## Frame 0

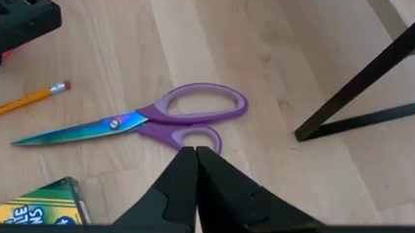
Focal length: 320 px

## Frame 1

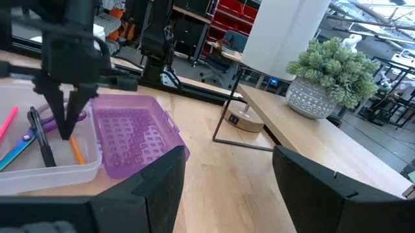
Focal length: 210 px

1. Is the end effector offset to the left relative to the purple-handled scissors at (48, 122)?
no
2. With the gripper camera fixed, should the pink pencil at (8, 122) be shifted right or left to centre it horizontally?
right
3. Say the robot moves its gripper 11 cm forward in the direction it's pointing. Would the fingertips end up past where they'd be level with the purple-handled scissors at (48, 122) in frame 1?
no
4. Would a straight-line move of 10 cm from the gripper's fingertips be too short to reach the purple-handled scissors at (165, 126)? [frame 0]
yes
